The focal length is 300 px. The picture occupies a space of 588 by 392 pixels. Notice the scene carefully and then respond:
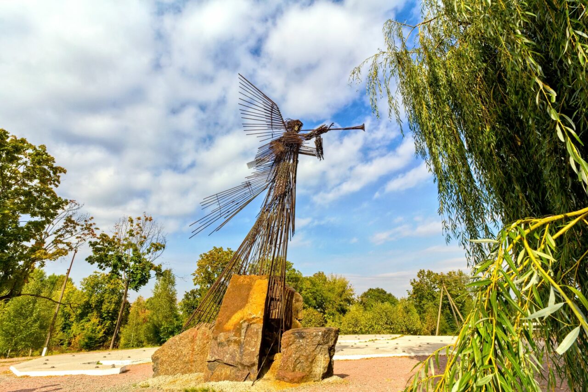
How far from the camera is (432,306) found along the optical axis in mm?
21250

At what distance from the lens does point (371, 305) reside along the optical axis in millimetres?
22281

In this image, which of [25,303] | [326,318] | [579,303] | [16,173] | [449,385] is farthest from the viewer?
[326,318]

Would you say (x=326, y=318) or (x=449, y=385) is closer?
(x=449, y=385)

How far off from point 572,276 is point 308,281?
19.5m

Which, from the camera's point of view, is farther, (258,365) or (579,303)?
(258,365)

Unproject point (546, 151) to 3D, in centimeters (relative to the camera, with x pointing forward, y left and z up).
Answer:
(263, -218, 38)

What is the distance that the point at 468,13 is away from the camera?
152 inches

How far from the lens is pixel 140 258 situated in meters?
16.2

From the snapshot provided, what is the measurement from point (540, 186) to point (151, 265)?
1713 cm

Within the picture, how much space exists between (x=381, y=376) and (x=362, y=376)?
376mm

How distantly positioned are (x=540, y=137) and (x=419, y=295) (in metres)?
23.6

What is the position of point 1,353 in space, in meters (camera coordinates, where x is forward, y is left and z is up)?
(15.16, 14.58, -7.82)

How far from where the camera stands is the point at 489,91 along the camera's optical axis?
3521 millimetres

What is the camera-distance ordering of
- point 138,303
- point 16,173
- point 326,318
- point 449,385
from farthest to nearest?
point 138,303 → point 326,318 → point 16,173 → point 449,385

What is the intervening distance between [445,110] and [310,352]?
4.46 meters

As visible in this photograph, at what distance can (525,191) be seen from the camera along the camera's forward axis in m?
3.37

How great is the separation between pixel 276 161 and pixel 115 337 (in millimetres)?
14905

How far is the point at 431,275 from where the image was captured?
23016mm

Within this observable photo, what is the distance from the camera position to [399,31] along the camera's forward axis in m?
5.34

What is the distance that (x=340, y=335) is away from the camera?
14.9m

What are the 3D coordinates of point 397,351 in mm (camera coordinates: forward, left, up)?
(9398, -3196, -4805)

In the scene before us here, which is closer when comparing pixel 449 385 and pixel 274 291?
pixel 449 385
